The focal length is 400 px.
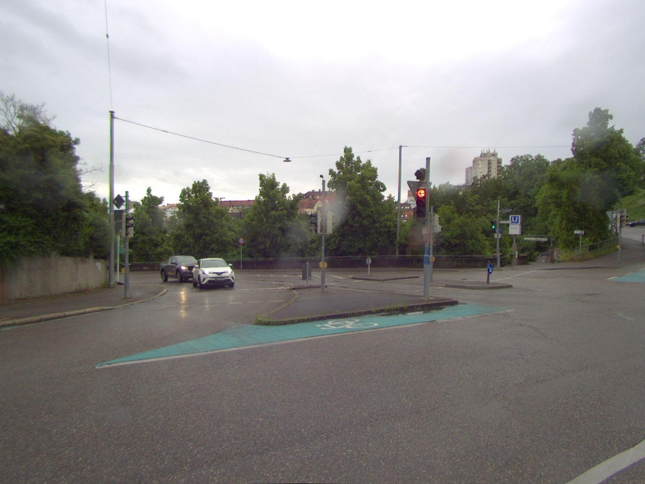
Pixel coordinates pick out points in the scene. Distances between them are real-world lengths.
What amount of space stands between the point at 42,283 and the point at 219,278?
7569 mm

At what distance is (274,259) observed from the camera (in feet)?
126

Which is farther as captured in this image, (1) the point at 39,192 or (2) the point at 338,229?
(2) the point at 338,229

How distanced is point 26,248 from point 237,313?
9.19 meters

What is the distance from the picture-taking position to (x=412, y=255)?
30632 millimetres

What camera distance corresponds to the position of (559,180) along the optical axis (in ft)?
117

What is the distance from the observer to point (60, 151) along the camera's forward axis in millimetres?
15218

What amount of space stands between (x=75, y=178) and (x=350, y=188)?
20.8 m

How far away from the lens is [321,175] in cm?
1616

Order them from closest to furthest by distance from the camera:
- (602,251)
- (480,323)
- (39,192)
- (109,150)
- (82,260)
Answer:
(480,323) < (39,192) < (82,260) < (109,150) < (602,251)

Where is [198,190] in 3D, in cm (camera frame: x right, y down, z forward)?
(-1415, -556, 4435)

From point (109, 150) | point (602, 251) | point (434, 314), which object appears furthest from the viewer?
point (602, 251)

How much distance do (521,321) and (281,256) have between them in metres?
30.8

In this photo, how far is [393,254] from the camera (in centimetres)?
3246

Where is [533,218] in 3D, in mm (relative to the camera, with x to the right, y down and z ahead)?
(36444, -3867, 70792)

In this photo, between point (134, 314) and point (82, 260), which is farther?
point (82, 260)

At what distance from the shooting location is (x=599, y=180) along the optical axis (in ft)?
110

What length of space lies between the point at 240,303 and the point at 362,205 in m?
22.7

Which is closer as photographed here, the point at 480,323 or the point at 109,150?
the point at 480,323

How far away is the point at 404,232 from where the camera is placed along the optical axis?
3131 cm

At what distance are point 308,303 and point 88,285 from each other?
41.9 ft

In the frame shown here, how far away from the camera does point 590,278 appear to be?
17.2 metres

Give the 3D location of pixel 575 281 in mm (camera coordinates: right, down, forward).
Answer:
(10031, 1523, 16283)
